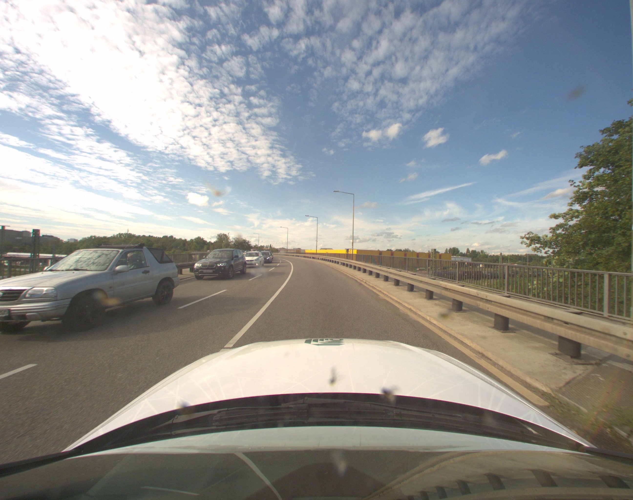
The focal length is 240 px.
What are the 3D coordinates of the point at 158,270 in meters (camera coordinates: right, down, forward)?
(-4.53, 0.61, 6.62)

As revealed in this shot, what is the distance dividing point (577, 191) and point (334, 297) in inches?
473

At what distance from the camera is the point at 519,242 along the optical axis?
12.1m

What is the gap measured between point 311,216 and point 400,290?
43.0 meters

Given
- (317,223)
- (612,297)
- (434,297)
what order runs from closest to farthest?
(612,297) < (434,297) < (317,223)

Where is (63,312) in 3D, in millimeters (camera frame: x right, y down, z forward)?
(-4632, 1125, 4255)

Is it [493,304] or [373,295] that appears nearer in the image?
[493,304]

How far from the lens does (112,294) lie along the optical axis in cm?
523

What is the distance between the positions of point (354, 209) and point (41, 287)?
2775cm

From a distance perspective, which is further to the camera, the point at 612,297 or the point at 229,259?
the point at 229,259

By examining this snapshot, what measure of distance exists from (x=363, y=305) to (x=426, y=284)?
5.89ft

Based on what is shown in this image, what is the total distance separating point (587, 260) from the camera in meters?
8.64

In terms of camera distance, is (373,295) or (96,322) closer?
(96,322)

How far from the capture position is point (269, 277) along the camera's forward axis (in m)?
13.4

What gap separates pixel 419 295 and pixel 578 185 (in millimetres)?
9526

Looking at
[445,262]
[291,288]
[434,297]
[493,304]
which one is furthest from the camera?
[445,262]

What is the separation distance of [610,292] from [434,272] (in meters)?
6.92

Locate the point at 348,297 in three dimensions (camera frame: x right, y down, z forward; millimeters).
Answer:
(881, 1548, 7621)

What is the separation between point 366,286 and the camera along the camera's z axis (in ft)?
32.1

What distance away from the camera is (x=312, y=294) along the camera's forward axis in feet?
26.5

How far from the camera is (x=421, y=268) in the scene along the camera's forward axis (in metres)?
13.0

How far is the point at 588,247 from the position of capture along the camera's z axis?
702 centimetres

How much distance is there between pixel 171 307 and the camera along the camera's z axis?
21.0 feet
